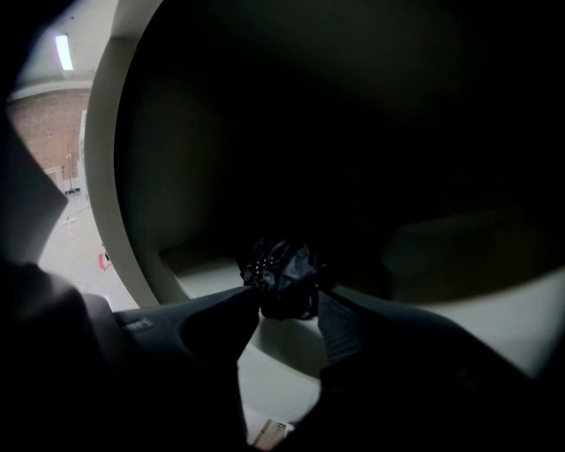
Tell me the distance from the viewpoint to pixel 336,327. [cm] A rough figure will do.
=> Seen from the camera, pixel 336,327 lies at a depth of 7 centimeters.
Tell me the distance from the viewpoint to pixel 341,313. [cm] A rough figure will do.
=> Seen from the camera, pixel 341,313 lies at a depth of 6 centimeters.
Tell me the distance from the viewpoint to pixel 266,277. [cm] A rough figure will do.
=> Seen from the camera, pixel 266,277 lies at a depth of 10 centimeters.
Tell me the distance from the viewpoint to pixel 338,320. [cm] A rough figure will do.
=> Seen from the camera, pixel 338,320 lies at a depth of 7 centimeters.
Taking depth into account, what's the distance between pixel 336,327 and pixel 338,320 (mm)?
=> Measured point to point, pixel 336,327 and pixel 338,320 are 7 millimeters apart.
